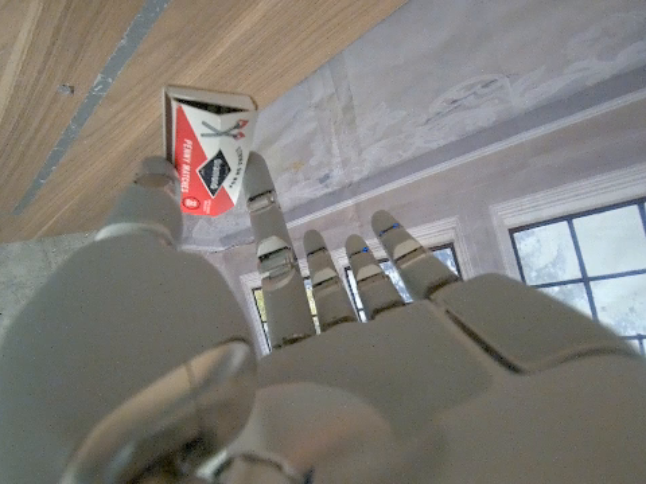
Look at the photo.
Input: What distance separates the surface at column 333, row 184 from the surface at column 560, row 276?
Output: 30.9 centimetres
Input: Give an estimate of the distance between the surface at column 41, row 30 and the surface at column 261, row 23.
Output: 20.9 centimetres
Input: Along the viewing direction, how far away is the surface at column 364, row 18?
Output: 41.2 centimetres
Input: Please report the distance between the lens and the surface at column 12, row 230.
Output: 61.6 centimetres
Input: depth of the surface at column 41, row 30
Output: 24.2 centimetres
